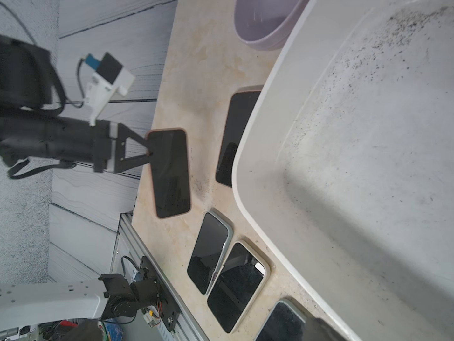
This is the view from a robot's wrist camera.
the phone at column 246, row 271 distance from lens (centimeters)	35
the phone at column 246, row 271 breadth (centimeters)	8
